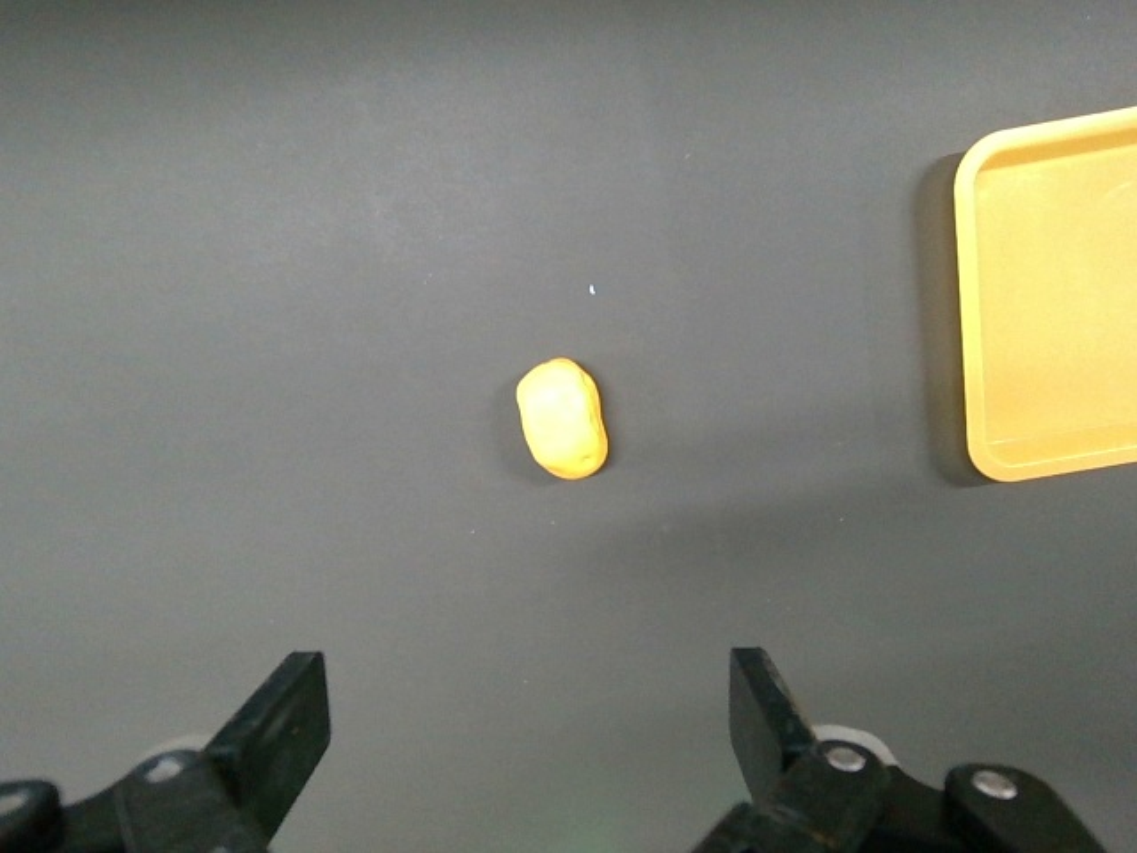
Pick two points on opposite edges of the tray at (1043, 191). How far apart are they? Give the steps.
Physical span ≈ 26.4 cm
Edge pixels: (1045, 123), (1045, 475)
Span in pixels = 475 − 123 = 352 px
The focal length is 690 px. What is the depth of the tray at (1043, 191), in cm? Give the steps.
Depth = focal length × physical span / span in pixels = 690 × 26.4 / 352 = 51.8 cm
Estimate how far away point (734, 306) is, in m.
0.540
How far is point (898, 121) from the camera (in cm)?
51.2
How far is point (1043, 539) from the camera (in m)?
0.579
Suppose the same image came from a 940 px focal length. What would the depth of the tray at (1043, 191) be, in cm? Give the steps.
Depth = focal length × physical span / span in pixels = 940 × 26.4 / 352 = 70.5 cm
